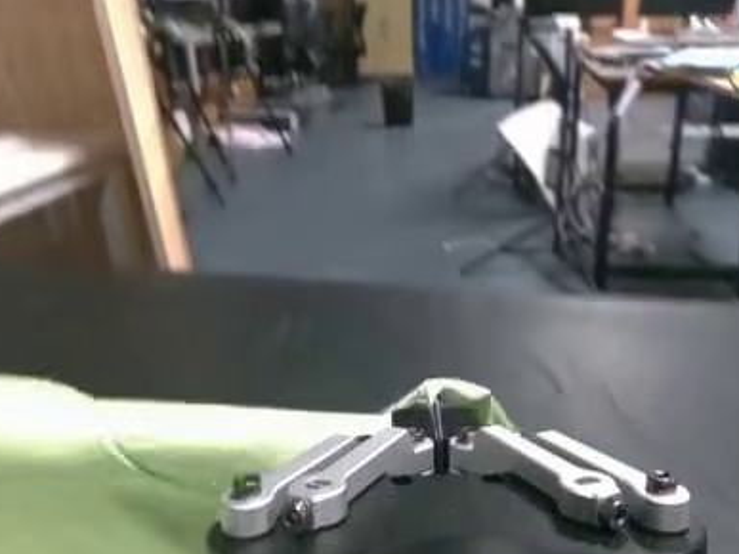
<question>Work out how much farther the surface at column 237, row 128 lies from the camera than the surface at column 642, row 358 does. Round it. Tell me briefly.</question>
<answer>4.6m, approximately.</answer>
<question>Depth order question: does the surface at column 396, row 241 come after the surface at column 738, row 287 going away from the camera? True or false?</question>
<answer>true</answer>
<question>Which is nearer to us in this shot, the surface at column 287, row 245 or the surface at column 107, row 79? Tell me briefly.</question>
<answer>The surface at column 107, row 79, by the look of it.</answer>
